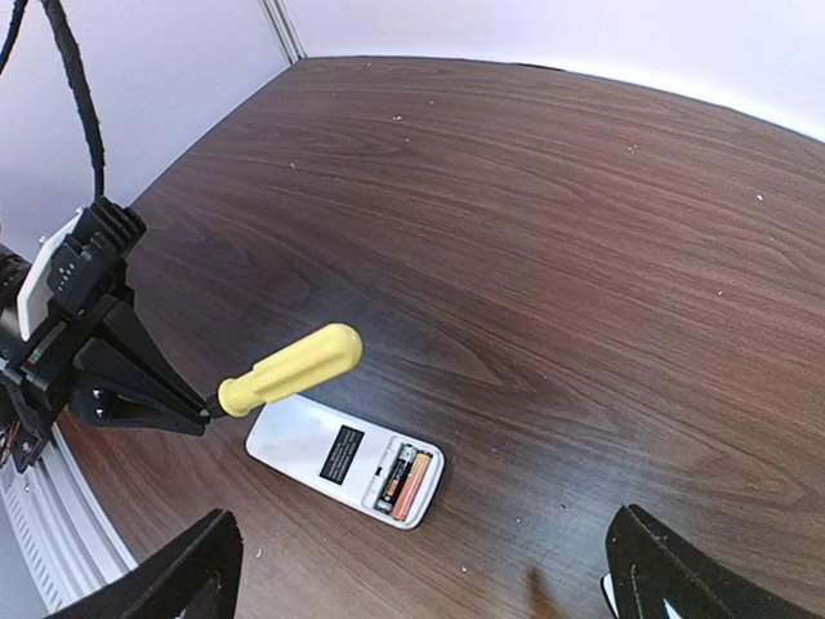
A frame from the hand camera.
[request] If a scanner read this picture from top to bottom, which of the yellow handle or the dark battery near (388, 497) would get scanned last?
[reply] the dark battery
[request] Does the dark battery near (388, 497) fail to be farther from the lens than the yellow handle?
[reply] no
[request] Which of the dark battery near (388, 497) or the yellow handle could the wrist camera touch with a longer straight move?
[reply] the dark battery
